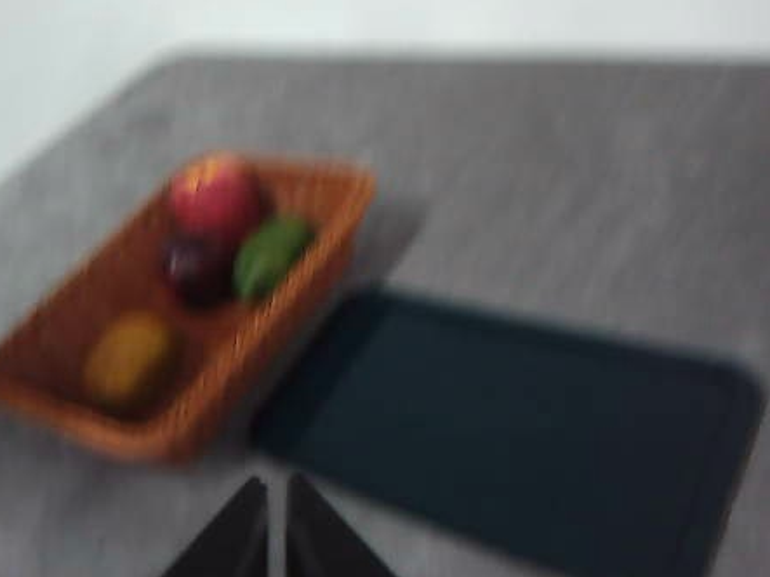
Q: If we only count the gripper's forward direction, how far is the green fruit from the fingertips, in mm?
A: Roughly 433 mm.
